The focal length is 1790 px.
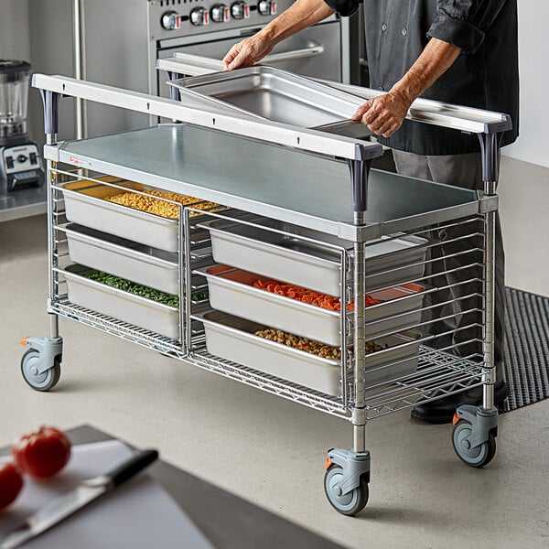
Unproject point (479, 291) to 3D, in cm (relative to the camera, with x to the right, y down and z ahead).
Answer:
(56, 5, 490)

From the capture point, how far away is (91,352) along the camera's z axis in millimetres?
5721

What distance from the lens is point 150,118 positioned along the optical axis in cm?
773

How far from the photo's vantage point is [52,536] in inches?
73.4

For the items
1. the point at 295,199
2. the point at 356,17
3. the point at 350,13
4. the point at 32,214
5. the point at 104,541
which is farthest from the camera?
the point at 356,17

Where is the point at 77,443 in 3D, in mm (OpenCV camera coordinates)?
(-250, 214, 2263)

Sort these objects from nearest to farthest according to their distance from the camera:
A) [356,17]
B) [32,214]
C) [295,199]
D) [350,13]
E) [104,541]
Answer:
[104,541] < [295,199] < [350,13] < [32,214] < [356,17]

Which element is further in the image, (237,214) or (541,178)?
(541,178)

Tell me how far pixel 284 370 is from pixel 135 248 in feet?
3.29

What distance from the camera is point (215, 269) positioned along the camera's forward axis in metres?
4.57

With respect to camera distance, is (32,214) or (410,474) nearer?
(410,474)

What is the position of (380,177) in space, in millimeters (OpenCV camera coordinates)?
(280, -258, 4725)

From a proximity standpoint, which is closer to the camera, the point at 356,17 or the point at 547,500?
the point at 547,500

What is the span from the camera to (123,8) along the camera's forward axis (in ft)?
23.9

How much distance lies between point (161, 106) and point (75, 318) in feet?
3.39

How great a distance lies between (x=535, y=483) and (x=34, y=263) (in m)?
3.10

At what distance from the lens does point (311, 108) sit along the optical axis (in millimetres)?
4527

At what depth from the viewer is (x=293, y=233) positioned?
15.4ft

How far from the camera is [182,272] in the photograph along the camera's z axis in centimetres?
459

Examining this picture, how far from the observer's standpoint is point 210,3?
7.62 meters

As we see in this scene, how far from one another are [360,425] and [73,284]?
1291 millimetres

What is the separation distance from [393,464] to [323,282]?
71cm

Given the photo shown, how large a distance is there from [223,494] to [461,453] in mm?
2565
